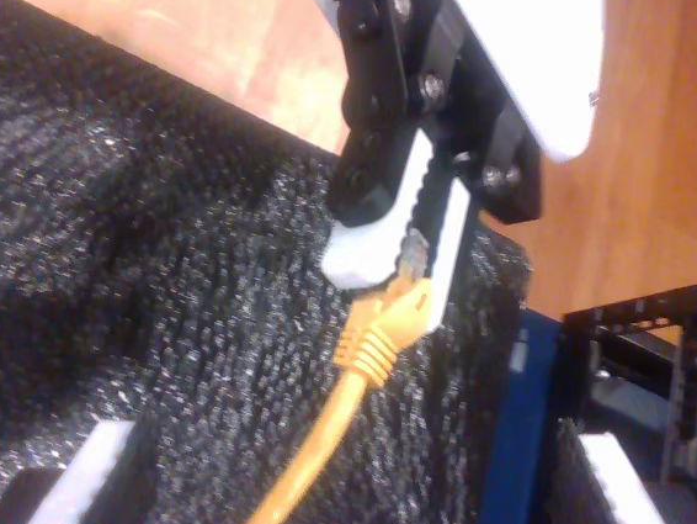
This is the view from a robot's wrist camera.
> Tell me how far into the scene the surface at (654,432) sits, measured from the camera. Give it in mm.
It's 663 mm away.
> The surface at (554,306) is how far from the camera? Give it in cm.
The surface at (554,306) sits about 161.3 cm away.
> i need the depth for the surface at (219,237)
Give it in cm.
About 48.1 cm.
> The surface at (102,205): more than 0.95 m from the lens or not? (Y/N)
N
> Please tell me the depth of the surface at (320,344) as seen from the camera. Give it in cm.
Roughly 50.2 cm from the viewpoint.
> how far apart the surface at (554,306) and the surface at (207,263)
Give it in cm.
Just about 126.0 cm.
